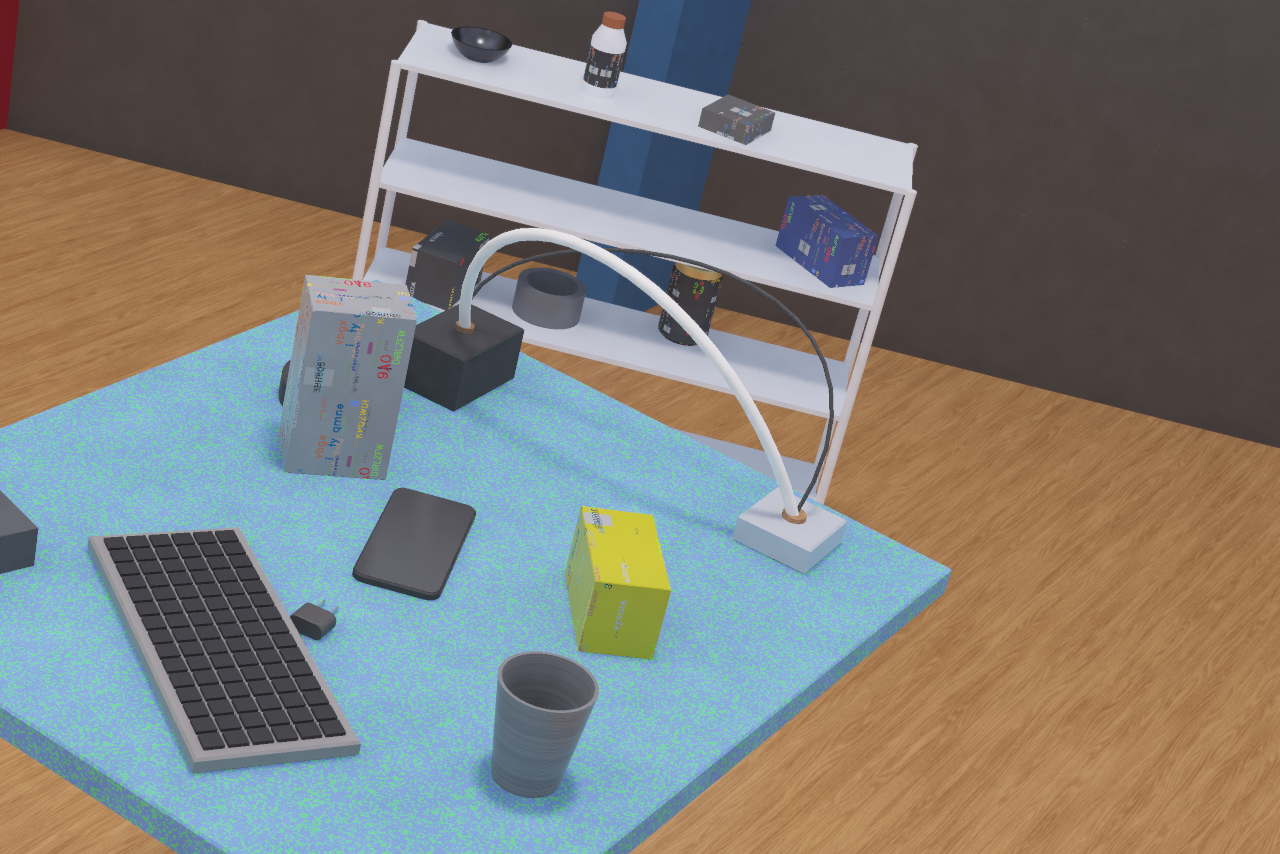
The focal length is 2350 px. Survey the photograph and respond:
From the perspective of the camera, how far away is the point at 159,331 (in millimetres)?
4195

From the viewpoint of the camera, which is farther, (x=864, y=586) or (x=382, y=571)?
(x=864, y=586)

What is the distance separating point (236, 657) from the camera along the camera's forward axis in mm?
1826

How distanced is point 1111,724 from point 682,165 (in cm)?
144.2

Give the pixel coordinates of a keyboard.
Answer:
(221, 650)

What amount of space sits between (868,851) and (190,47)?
89.58 inches

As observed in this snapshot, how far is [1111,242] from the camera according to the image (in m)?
4.649

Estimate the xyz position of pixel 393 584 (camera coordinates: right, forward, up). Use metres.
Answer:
(-0.208, 1.982, -0.133)

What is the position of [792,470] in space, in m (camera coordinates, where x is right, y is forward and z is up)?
(0.227, 3.493, -0.065)

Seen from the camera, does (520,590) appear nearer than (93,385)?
Yes

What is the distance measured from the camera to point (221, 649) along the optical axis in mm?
1830

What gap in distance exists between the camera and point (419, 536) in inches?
80.92

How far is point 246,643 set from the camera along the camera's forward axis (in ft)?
6.052

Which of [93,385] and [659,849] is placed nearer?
[659,849]

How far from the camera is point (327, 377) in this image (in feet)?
6.808

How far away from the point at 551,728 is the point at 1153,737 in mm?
2207

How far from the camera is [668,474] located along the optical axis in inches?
89.33

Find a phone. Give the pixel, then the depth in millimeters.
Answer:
[415,544], 2043 millimeters

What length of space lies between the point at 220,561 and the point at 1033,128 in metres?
2.932
